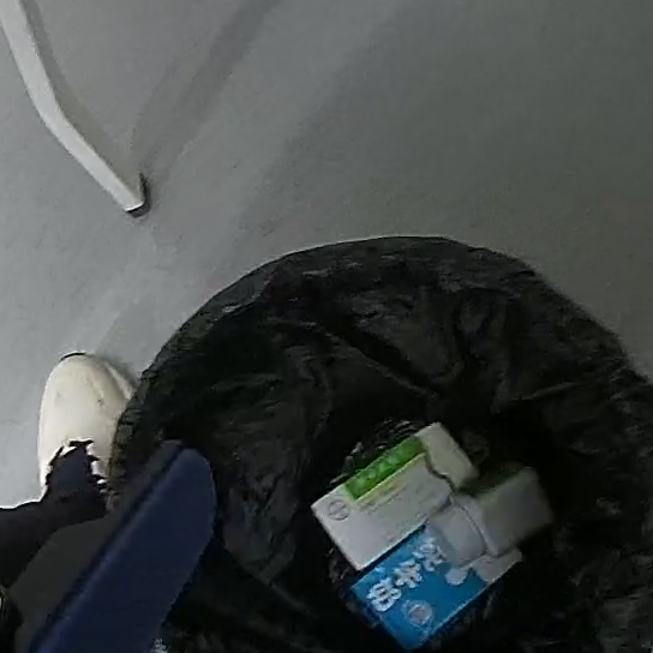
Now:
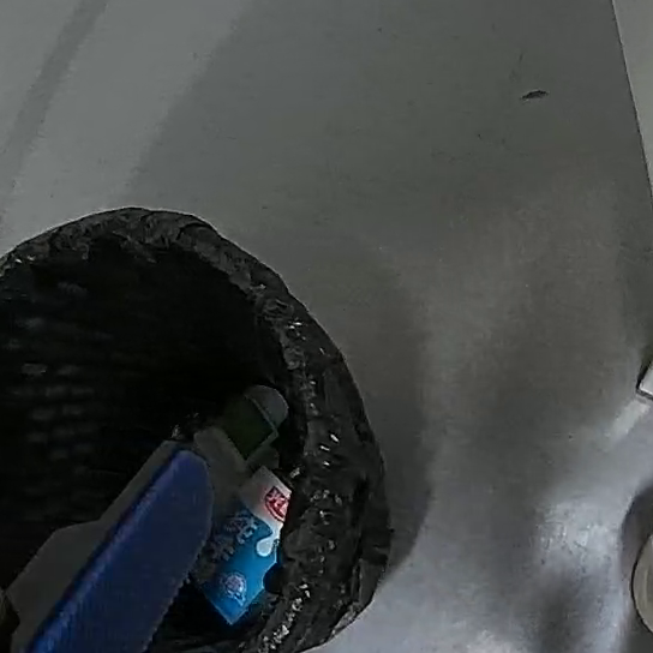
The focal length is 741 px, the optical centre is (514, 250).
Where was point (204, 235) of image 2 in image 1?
[539, 283]
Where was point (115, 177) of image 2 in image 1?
[305, 161]
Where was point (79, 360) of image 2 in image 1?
[309, 375]
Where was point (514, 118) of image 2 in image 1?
out of view
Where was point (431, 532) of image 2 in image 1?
hidden
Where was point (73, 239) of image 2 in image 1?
[369, 259]
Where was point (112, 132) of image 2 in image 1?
[303, 113]
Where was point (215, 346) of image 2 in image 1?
[446, 372]
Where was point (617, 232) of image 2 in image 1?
out of view
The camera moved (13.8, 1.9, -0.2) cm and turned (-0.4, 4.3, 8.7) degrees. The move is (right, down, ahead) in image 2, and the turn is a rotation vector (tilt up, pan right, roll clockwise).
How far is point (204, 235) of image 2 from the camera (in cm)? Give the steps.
Match in image 1: (539, 283)
Lens distortion: too large to triangulate
Estimated depth ~ 33.4 cm
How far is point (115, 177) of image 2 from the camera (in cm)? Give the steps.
Match in image 1: (305, 161)
Lens distortion: too large to triangulate
Estimated depth ~ 64.1 cm
